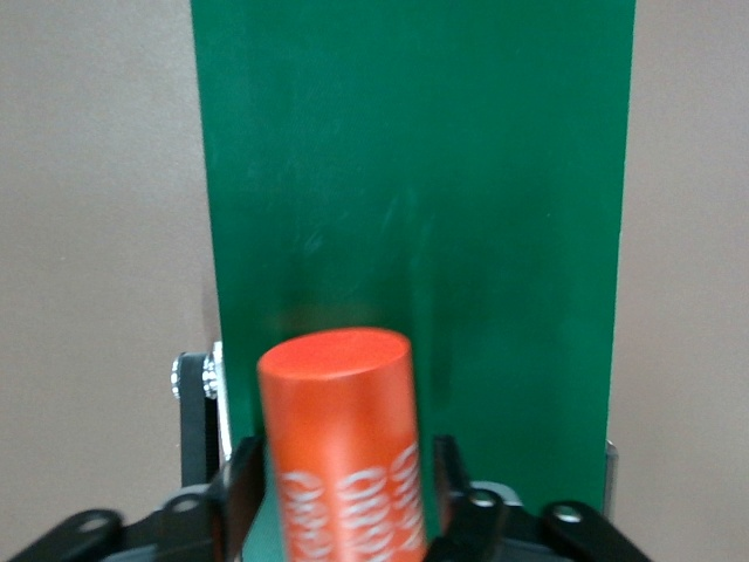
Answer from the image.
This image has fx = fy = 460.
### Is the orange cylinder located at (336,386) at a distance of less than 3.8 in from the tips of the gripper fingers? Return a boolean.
True

